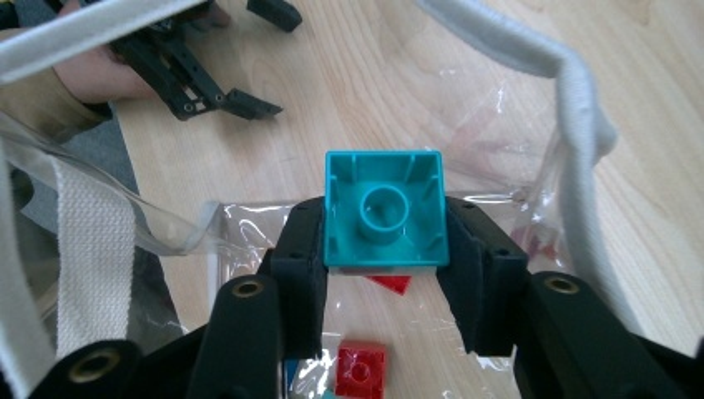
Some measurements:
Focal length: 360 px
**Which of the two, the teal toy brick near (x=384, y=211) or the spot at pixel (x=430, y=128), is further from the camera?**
spot at pixel (x=430, y=128)

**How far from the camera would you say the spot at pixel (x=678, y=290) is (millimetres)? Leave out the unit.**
241

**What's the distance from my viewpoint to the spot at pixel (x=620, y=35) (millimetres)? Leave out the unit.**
274

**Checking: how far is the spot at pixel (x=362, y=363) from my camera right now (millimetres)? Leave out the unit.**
236

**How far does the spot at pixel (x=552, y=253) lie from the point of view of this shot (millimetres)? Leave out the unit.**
253

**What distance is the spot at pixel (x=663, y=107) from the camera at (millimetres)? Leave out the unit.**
262

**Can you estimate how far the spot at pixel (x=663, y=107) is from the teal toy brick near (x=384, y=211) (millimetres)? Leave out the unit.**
283

